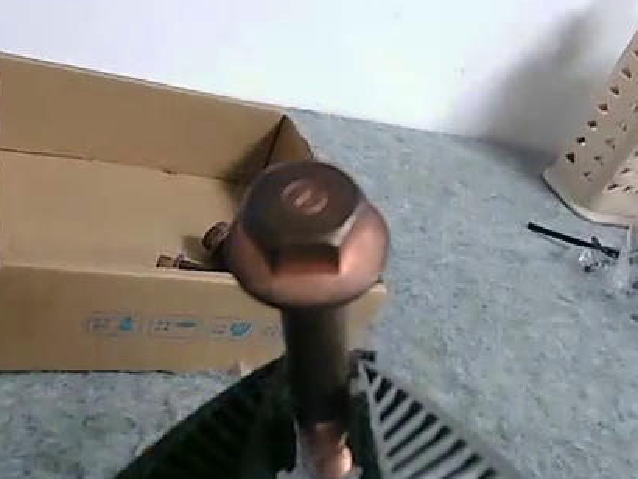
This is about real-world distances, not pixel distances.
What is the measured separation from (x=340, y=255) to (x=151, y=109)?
0.295 m

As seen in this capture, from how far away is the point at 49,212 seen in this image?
1.069 feet

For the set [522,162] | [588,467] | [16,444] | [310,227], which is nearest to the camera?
[310,227]

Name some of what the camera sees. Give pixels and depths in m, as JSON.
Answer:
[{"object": "copper bolt", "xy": [307, 230], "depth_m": 0.089}]

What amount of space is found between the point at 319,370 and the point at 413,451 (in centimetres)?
2.2

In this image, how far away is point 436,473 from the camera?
8.9cm

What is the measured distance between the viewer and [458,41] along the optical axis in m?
0.546

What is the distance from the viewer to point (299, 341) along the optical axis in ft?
0.345

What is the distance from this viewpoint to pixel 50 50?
17.13 inches

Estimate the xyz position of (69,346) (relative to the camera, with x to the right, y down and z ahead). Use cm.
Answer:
(-8.8, 3.8, 25.0)

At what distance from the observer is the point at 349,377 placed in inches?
4.52

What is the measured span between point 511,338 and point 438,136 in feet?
0.801

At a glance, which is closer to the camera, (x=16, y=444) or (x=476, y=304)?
(x=16, y=444)

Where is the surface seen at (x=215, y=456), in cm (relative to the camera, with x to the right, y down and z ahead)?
(-1.5, 3.1, 9.9)

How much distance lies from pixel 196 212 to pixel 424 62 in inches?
10.21

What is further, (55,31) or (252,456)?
(55,31)

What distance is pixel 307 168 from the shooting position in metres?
0.093

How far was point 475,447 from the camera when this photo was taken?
94 millimetres
